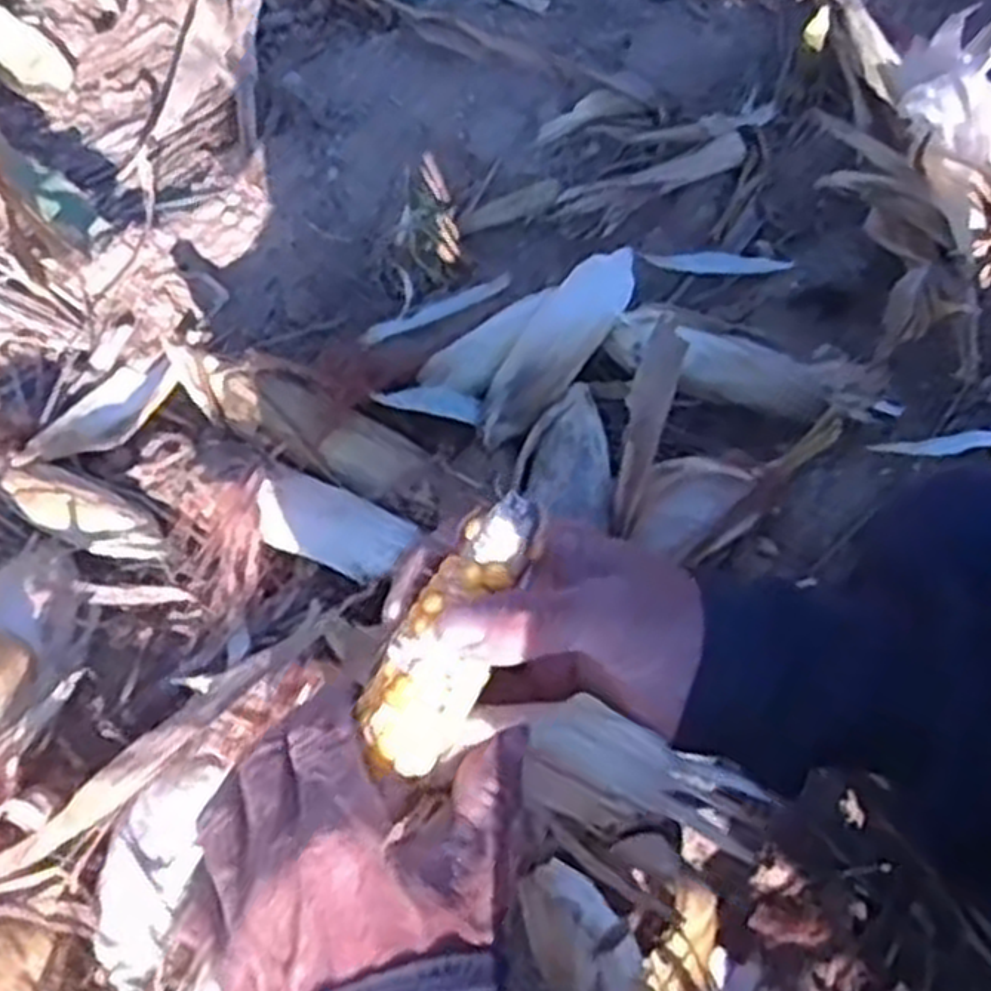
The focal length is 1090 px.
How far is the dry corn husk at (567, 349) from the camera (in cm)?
92.6
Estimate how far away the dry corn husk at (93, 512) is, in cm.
89.8
